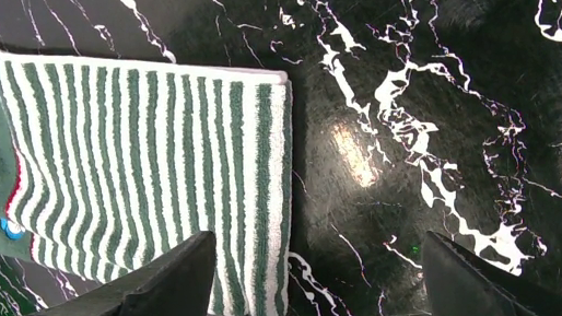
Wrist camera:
would 270 mm of forward travel leave the gripper short of the striped towel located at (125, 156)
True or false?

False

Which way should the end effector shift to line up with the striped towel, left or right?

Left

